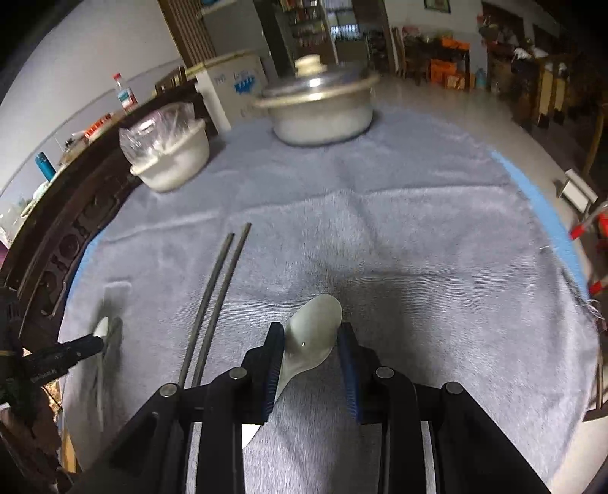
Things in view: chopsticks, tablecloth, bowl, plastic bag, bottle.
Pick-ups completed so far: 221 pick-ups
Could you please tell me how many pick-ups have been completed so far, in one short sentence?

So far, 221 pick-ups have been completed.

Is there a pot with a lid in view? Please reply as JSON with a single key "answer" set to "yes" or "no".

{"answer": "yes"}

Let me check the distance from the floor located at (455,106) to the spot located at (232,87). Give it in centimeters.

231.6 cm.

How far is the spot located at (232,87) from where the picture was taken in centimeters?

132.5 cm.

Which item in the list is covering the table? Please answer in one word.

Tablecloth

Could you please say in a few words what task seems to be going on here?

Picking up a white spoon

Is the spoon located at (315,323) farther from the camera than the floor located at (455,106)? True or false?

False.

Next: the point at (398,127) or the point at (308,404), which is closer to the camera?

The point at (308,404).

